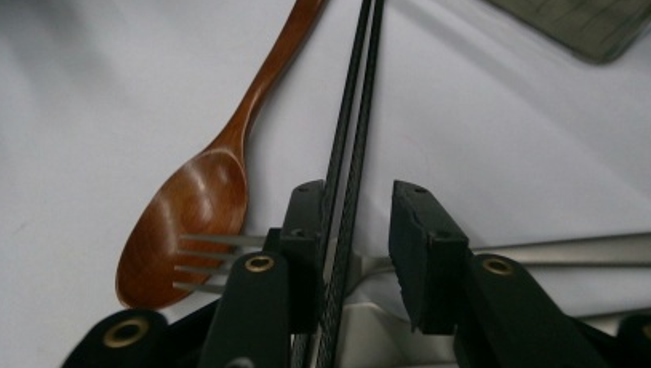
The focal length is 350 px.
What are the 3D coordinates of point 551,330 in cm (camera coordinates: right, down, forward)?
(3.4, 2.2, 5.2)

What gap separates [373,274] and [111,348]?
87 millimetres

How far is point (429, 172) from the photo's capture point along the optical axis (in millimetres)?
138

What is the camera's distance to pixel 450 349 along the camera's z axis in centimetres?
10.9

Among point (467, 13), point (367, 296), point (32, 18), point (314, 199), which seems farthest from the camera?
point (32, 18)

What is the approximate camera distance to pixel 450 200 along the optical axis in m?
0.13

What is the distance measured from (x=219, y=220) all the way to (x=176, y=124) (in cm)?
6.6

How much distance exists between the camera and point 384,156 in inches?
5.68

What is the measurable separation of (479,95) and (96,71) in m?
0.20

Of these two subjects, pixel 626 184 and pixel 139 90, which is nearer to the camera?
pixel 626 184

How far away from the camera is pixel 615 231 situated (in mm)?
120

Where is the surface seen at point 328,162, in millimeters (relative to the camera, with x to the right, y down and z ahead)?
(1, -9, 147)

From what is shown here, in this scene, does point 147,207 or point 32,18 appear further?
point 32,18

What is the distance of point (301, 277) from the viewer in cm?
7.3

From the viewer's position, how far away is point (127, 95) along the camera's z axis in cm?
18.1

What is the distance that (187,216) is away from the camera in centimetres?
13.2

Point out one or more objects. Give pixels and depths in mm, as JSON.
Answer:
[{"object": "spoon", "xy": [216, 173], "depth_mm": 138}, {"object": "fork", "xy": [376, 264], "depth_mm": 125}, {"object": "chopsticks", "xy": [362, 111], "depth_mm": 153}]

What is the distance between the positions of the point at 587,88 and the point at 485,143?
0.05 meters
